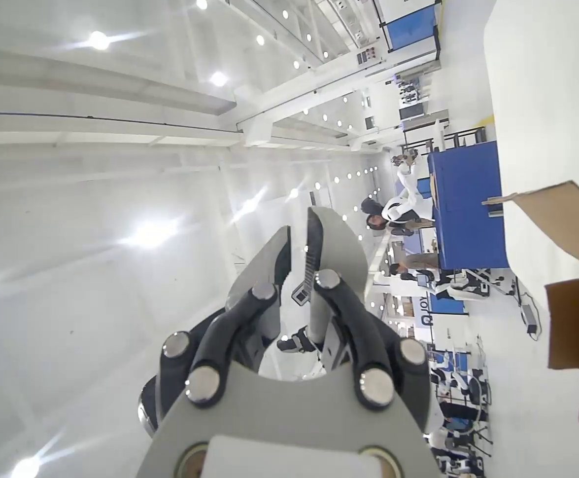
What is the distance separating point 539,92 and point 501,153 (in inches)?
10.93

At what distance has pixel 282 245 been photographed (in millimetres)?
114

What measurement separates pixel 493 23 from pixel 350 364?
775mm

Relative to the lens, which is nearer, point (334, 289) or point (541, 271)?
point (334, 289)

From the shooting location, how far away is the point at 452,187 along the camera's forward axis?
119.1 centimetres

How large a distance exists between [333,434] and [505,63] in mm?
736

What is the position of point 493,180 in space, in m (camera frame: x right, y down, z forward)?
(0.988, -0.282, 1.097)

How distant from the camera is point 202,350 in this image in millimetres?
69

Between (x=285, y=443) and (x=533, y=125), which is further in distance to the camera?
(x=533, y=125)

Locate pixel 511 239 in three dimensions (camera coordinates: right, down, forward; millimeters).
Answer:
(570, 3, 586)

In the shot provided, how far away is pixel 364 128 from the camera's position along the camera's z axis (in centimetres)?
621.1

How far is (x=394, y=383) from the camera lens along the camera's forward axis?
6.7cm

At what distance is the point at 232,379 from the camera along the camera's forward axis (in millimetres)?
62

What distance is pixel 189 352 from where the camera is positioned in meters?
0.072

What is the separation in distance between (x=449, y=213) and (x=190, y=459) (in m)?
1.477

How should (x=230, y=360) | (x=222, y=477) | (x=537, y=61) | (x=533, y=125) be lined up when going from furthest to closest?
(x=533, y=125) → (x=537, y=61) → (x=230, y=360) → (x=222, y=477)

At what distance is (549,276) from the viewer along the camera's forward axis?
1.310 ft

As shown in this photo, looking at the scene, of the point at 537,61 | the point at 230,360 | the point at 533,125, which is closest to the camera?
the point at 230,360

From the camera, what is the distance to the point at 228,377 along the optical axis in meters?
0.063

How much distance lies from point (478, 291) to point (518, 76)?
3.687m

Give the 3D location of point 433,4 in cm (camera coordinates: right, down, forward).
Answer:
(263.6, -423.4, 377.7)

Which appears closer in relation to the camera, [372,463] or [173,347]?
[372,463]
